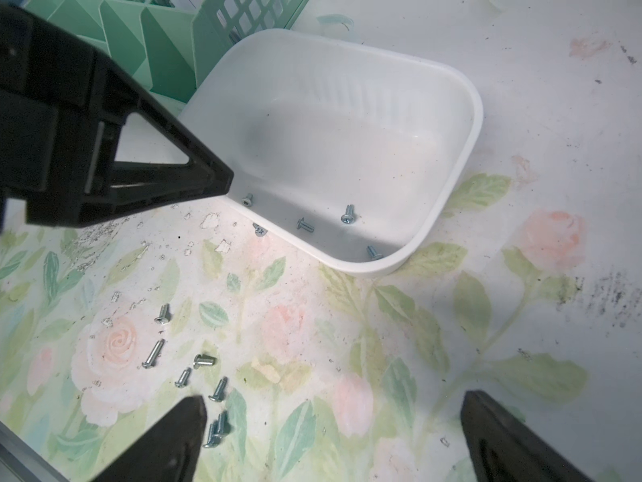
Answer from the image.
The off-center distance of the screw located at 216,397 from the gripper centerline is ninety-one millimetres to the left.
